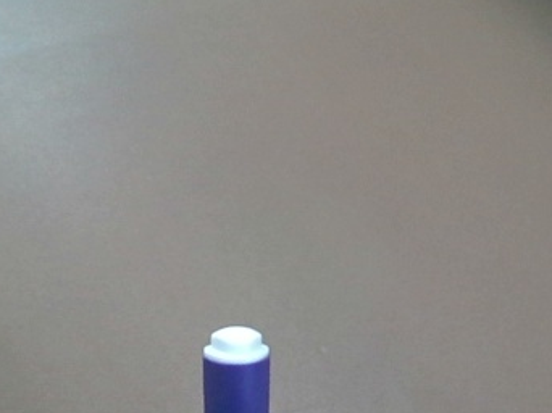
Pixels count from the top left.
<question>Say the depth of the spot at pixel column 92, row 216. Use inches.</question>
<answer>I'd estimate 14.4 in.</answer>
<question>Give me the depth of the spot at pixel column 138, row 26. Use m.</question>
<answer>That's 0.486 m.</answer>
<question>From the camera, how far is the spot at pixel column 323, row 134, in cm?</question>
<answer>Estimated at 42.8 cm.</answer>
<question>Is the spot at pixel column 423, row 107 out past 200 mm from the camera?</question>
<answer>yes</answer>
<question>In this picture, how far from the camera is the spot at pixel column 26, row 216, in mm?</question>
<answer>Estimated at 362 mm.</answer>
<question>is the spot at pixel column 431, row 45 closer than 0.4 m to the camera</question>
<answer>no</answer>
